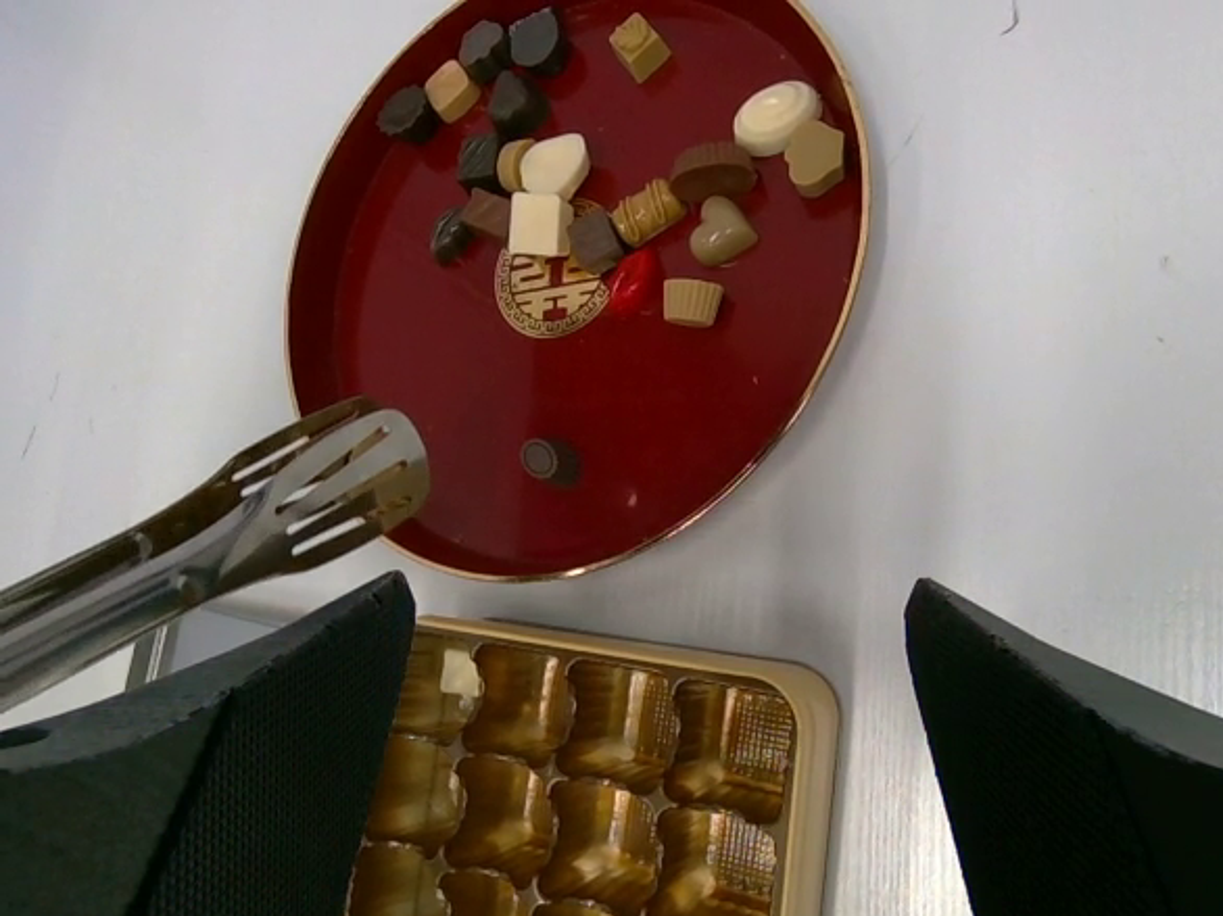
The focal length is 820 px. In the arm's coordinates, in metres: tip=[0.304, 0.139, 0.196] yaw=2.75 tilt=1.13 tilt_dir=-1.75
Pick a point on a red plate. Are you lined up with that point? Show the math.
Red plate: at (670, 412)
Going straight down, the gripper lands at: (858, 636)
Gap right in the picture ≈ -0.076 m
Gap up in the picture ≈ 0.096 m
Picture right, in the arm's axes = (cos(yaw), sin(yaw)) = (cos(2.75), sin(2.75)) = (-0.924, 0.382)
Picture up, in the arm's axes = (-sin(yaw), cos(yaw)) = (-0.382, -0.924)
Move = gap right * picture right + gap up * picture up = -0.076 * (-0.924, 0.382) + 0.096 * (-0.382, -0.924) = (0.034, -0.118) m
Target = tip + move = (0.304, 0.139) + (0.034, -0.118) = (0.338, 0.021) m
Length of the move = sqrt(0.034^2 + (-0.118)^2) = 0.123 m
Lined up (within 0.02 m)? 0.123 >= 0.02, so no
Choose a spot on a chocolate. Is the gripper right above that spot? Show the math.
Chocolate: at (539, 46)
Going straight down, the gripper lands at: (858, 636)
Gap right in the picture ≈ -0.137 m
Gap up in the picture ≈ 0.285 m
Picture right, in the arm's axes = (cos(yaw), sin(yaw)) = (cos(2.75), sin(2.75)) = (-0.924, 0.382)
Picture up, in the arm's axes = (-sin(yaw), cos(yaw)) = (-0.382, -0.924)
Move = gap right * picture right + gap up * picture up = -0.137 * (-0.924, 0.382) + 0.285 * (-0.382, -0.924) = (0.018, -0.316) m
Target = tip + move = (0.304, 0.139) + (0.018, -0.316) = (0.322, -0.177) m
Length of the move = sqrt(0.018^2 + (-0.316)^2) = 0.317 m
Lined up (within 0.02 m)? 0.317 >= 0.02, so no
